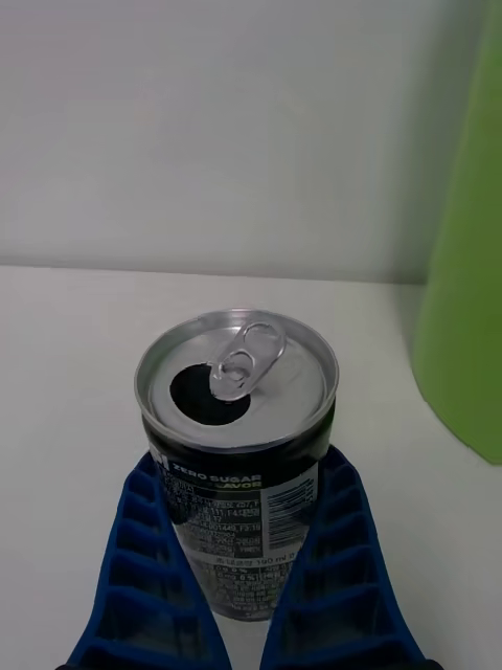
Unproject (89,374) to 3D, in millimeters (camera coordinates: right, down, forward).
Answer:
(-100, 23, 257)

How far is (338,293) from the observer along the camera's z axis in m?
0.291

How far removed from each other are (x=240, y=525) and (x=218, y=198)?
23.0cm

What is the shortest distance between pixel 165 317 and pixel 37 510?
5.61 inches

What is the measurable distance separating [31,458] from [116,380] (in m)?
0.062

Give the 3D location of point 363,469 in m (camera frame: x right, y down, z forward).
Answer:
(0.054, 0.063, 0.194)

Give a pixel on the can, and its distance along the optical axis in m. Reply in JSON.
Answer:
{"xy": [237, 461], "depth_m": 0.094}

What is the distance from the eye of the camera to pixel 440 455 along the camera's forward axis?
0.197 meters

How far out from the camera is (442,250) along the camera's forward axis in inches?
7.09

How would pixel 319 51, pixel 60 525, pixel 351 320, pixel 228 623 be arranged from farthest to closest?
pixel 351 320 → pixel 319 51 → pixel 60 525 → pixel 228 623

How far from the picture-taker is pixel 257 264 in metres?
0.315

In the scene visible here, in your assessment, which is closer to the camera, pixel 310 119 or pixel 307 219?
pixel 310 119

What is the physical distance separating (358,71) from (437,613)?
25.1 cm

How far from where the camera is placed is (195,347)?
120 mm

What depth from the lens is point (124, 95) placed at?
251 millimetres

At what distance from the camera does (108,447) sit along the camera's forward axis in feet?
0.706

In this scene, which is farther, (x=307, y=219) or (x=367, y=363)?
(x=307, y=219)

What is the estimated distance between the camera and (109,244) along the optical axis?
13.04 inches
